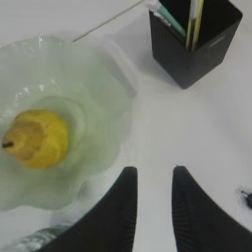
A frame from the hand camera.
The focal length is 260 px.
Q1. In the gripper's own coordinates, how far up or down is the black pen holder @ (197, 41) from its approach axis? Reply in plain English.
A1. 1.8 inches up in the wrist view.

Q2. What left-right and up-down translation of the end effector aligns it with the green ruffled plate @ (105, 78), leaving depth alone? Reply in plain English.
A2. Adjust 2.4 inches to the left and 0.1 inches up.

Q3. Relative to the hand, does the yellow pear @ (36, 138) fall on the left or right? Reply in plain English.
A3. Left!

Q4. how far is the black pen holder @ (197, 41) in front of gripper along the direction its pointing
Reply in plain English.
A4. Something like 9.5 inches.

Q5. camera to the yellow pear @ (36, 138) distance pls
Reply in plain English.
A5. It's roughly 11.2 inches from the lens.

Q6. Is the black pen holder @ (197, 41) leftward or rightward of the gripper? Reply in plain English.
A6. Going by the photo, right.

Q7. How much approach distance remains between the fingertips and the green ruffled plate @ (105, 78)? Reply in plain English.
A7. Approx. 8.6 inches.

